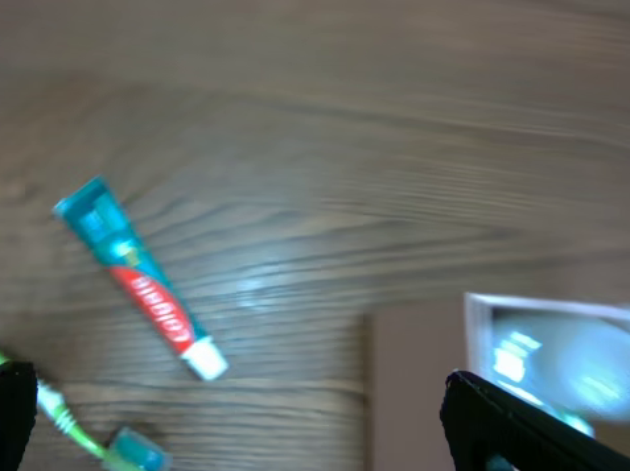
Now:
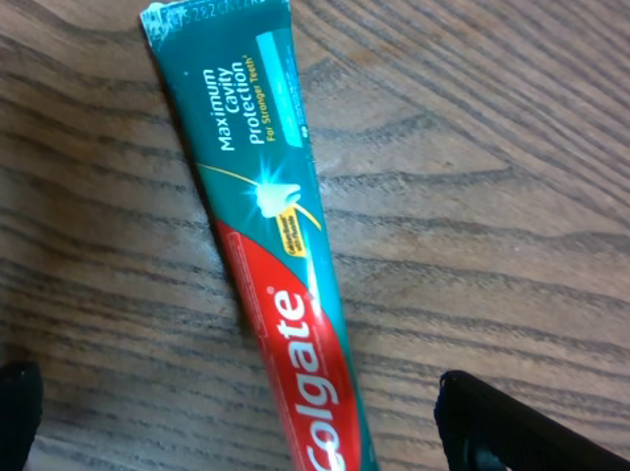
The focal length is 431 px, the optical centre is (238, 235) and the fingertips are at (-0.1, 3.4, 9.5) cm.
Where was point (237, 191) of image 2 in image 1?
[108, 252]
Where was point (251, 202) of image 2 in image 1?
[113, 254]
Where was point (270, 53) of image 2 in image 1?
[105, 202]
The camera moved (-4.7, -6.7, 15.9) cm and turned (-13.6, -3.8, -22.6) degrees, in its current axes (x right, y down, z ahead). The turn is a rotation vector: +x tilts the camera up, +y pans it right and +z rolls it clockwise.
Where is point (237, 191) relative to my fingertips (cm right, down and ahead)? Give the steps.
In image 1: (108, 252)
Lens distortion: small
Without the rotation = (108, 252) rotated by (13.6, 3.8, 22.6) degrees = (158, 105)
Parallax in y = 105 - 191 = -86 px
Pixels from centre = 105 - 235 = -130 px
Depth = (focal length * move down - pixels from centre * move ahead) / parallax = (431 * (-6.7) - (-130) * 15.9) / (-86) = (-2887.7 - (-2067)) / (-86) = -820.7 / (-86) = 9.5 cm
Right of the camera = (x - centre x) * depth / focal length = (237 - 238) * 9.5 / 431 = 0.0 cm
Down from the camera = (y - centre y) * depth / focal length = (191 - 235) * 9.5 / 431 = -1.0 cm
From the fingertips = (right, down, depth) - fingertips = (0.0, -1.0, 9.5) - (-0.1, 3.4, 9.5) = (0.1, -4.4, 0.0) cm
Between the fingers? no
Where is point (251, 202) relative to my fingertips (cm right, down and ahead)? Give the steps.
In image 1: (113, 254)
Lens distortion: small
Without the rotation = (113, 254) rotated by (13.6, 3.8, 22.6) degrees = (162, 109)
Parallax in y = 109 - 202 = -93 px
Pixels from centre = 109 - 235 = -126 px
Depth = (focal length * move down - pixels from centre * move ahead) / parallax = (431 * (-6.7) - (-126) * 15.9) / (-93) = (-2887.7 - (-2003.4)) / (-93) = -884.3 / (-93) = 9.5 cm
Right of the camera = (x - centre x) * depth / focal length = (251 - 238) * 9.5 / 431 = 0.3 cm
Down from the camera = (y - centre y) * depth / focal length = (202 - 235) * 9.5 / 431 = -0.7 cm
From the fingertips = (right, down, depth) - fingertips = (0.3, -0.7, 9.5) - (-0.1, 3.4, 9.5) = (0.4, -4.1, 0.0) cm
Between the fingers? no
